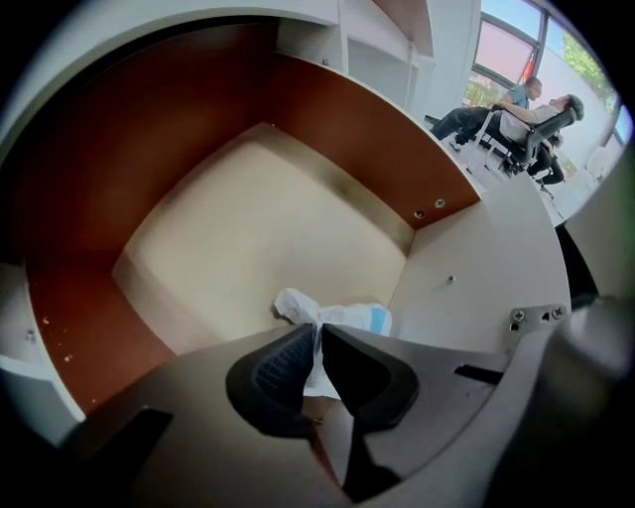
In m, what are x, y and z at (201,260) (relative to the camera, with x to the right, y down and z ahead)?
(-0.128, 0.009, 0.143)

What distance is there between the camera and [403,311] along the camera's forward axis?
15.5cm

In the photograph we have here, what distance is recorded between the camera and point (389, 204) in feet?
0.669

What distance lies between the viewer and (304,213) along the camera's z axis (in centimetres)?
17.7

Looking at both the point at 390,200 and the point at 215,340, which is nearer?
the point at 215,340

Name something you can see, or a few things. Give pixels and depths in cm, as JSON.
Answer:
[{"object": "open drawer", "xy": [247, 224], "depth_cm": 16.1}]

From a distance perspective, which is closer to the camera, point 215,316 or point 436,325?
point 436,325

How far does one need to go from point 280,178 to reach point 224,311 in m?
0.170

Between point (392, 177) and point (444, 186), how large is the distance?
0.066 metres

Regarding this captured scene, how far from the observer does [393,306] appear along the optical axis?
0.172m

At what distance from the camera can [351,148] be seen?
168 mm

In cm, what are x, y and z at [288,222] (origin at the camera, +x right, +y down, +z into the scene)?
(-3.4, -3.4, 17.2)

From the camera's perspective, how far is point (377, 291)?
0.602 feet

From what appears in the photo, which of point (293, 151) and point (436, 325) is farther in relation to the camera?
point (293, 151)

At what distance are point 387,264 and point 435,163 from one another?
0.140 metres

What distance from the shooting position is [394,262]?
0.196 metres

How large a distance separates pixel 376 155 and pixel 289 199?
0.122m

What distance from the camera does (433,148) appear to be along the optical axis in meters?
0.120
